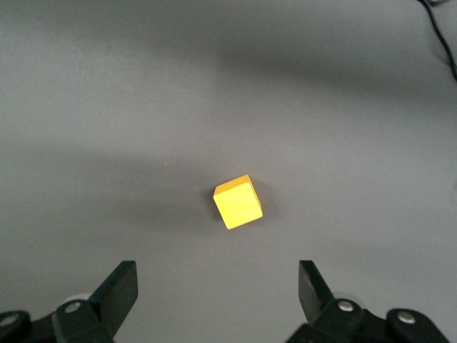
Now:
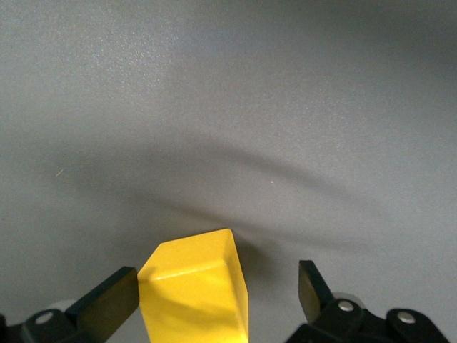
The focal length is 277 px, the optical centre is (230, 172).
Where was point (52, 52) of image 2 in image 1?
[154, 110]
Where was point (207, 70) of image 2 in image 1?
[224, 106]
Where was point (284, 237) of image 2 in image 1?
[272, 175]
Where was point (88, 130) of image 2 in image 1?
[175, 142]
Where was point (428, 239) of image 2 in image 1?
[338, 165]
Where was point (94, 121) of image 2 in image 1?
[177, 137]
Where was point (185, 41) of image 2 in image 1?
[212, 94]
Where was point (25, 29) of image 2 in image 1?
[141, 102]
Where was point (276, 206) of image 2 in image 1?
[266, 161]
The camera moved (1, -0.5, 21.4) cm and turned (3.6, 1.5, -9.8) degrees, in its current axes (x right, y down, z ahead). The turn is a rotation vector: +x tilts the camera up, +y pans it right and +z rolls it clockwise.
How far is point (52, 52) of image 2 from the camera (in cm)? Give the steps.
Match in image 1: (154, 110)
Lens distortion: small
Corrected for the turn = (154, 110) rotated by (-3.6, -1.5, 9.8) degrees = (157, 115)
Shift in x = 157 - 52 = 105 px
Pixels from centre = 157 - 230 = -73 px
Depth = (focal length * move right - pixels from centre * move ahead) / shift = (277 * 1 - (-73) * 21.4) / 105 = (277 - (-1562.2)) / 105 = 1839.2 / 105 = 17.5 cm
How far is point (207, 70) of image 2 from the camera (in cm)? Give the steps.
Match in image 1: (224, 106)
Lens distortion: small
Corrected for the turn = (224, 106) rotated by (-3.6, -1.5, 9.8) degrees = (227, 123)
Shift in y = 123 - 70 = 53 px
Pixels from centre = 123 - 172 = -49 px
Depth = (focal length * move down - pixels from centre * move ahead) / shift = (277 * (-0.5) - (-49) * 21.4) / 53 = (-138.5 - (-1048.6)) / 53 = 910.1 / 53 = 17.2 cm
